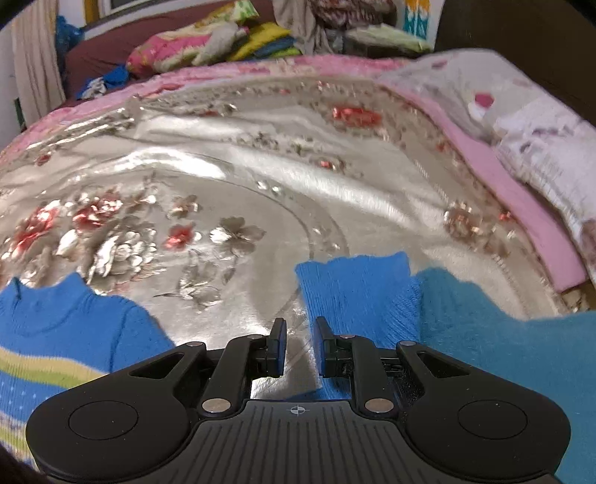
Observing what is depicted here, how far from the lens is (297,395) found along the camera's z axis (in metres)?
0.157

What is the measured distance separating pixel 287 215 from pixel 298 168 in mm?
89

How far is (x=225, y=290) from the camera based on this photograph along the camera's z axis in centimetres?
21.2

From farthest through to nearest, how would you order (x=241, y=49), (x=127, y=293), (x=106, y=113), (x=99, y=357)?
(x=241, y=49)
(x=106, y=113)
(x=127, y=293)
(x=99, y=357)

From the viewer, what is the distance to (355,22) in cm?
110.0

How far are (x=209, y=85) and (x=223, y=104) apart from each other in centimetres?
19.5

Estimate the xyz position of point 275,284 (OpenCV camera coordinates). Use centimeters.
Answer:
(-1.8, 2.1, 21.7)

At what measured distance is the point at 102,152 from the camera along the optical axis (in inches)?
14.32

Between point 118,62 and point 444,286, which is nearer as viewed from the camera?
point 444,286

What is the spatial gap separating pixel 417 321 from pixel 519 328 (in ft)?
0.228

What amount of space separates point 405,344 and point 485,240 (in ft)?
0.811

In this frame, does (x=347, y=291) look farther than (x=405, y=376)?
Yes

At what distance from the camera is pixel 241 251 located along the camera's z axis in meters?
0.240

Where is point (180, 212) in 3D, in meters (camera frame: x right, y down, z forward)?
(-0.127, -0.048, 0.275)

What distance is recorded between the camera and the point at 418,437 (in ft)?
0.139

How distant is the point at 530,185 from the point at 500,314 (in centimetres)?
26.6

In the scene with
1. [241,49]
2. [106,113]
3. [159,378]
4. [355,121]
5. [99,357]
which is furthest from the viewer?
[241,49]

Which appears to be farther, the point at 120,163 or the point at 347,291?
the point at 120,163

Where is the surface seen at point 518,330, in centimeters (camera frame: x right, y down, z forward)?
(13.2, 4.4, 12.5)

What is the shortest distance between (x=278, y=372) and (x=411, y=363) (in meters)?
0.046

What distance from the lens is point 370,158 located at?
360mm

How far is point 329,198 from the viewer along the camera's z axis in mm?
295

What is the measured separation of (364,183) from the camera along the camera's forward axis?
31.7 cm
